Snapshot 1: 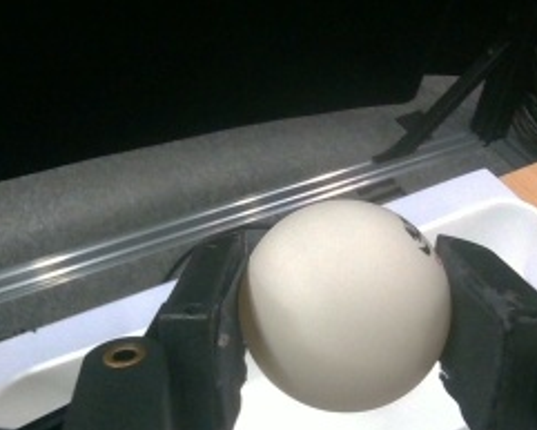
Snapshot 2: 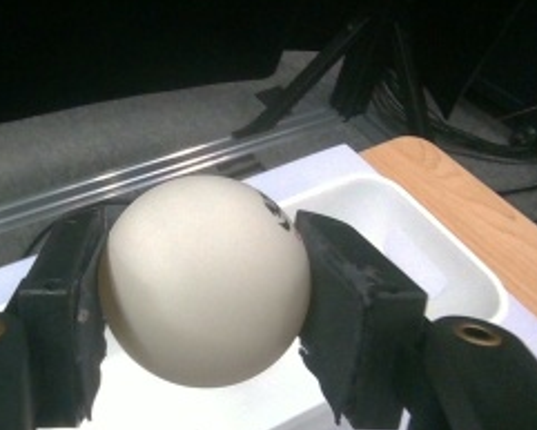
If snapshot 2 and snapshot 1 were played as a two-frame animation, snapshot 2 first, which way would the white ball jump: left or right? right
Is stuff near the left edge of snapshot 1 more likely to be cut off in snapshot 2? yes
